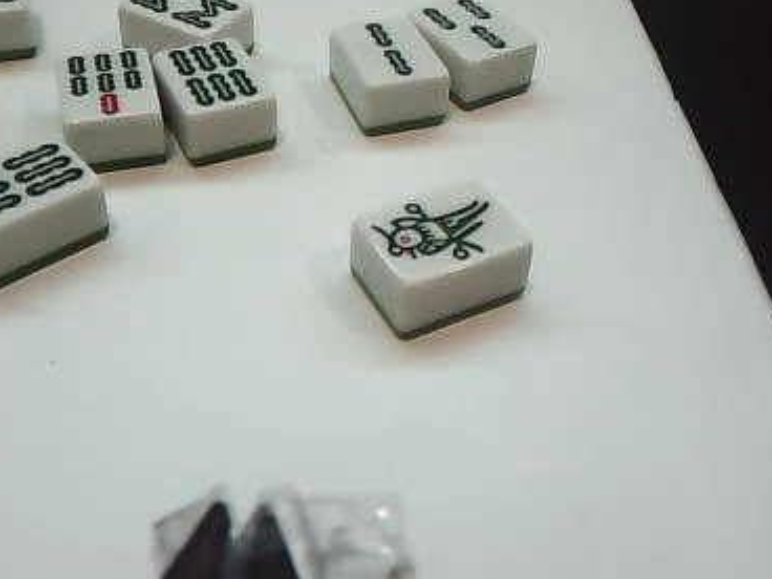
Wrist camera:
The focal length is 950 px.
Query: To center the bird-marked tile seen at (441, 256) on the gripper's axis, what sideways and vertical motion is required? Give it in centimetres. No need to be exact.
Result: You'd move 4 centimetres to the right and 7 centimetres down.
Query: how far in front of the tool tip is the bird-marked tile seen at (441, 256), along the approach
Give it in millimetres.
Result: Approx. 152 millimetres.
